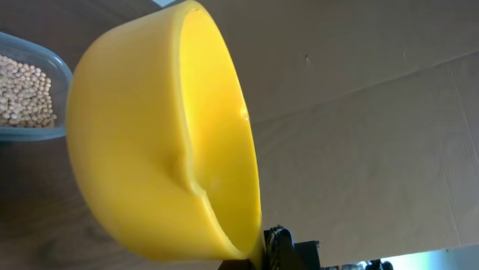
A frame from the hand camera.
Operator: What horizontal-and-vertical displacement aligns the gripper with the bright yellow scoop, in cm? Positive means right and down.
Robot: (-2.4, -4.6)
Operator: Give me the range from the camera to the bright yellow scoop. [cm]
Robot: 6.8
